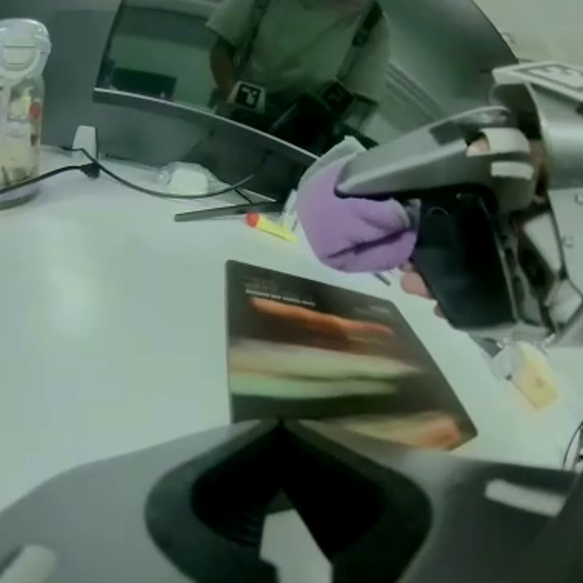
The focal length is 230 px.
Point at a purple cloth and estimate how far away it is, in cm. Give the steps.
Position in the image: (353, 233)
Edge pixels: (323, 262), (371, 201)
Apparent span = √((371 − 323)² + (262 − 201)²) = 78 px
True span ≈ 4.7 cm
Depth = focal length × true span ÷ apparent span = 230 × 4.7 ÷ 78 = 13.9 cm
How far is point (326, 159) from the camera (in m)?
0.148
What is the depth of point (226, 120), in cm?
22.7
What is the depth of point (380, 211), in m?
0.118
